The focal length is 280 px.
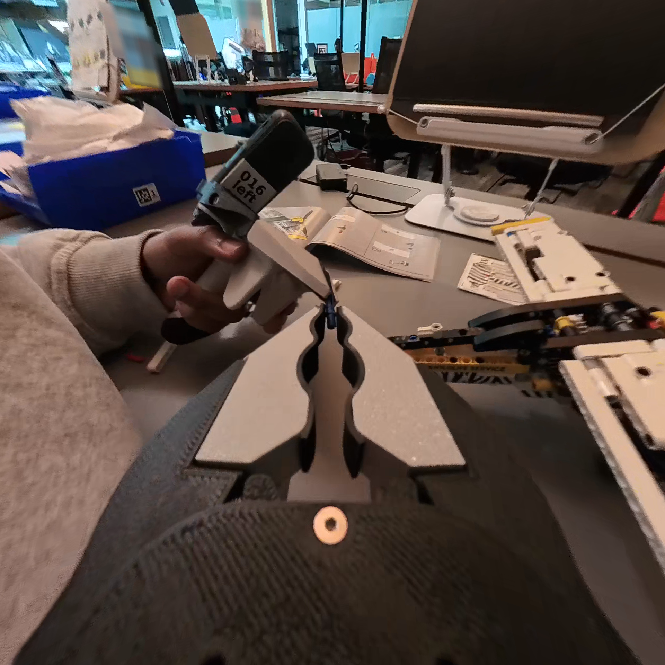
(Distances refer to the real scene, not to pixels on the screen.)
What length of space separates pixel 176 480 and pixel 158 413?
19.4cm

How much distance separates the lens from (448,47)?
13.96 inches

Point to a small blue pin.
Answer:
[330,318]

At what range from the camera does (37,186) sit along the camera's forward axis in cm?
37.3

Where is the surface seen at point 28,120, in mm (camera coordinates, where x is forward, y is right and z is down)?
(416, -453, -317)

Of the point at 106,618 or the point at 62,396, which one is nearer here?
the point at 106,618

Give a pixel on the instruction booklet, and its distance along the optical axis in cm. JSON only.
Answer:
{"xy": [374, 241], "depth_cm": 40.5}

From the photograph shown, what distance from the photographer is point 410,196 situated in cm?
58.2

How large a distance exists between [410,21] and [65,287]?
516mm

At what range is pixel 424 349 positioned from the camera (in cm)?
20.1

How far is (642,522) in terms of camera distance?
0.10m

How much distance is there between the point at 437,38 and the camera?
0.36 m

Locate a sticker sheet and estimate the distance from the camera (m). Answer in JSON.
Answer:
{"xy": [489, 280], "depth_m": 0.356}

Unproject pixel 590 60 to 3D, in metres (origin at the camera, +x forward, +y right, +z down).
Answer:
(0.294, 0.271, -0.287)

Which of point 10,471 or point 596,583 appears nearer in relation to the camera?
point 10,471

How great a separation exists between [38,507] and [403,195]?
65.3 centimetres

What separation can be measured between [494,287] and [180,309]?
0.34m

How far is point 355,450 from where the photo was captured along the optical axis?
7.3 centimetres

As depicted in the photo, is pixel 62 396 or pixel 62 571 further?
pixel 62 396

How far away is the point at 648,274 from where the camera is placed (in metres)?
0.37
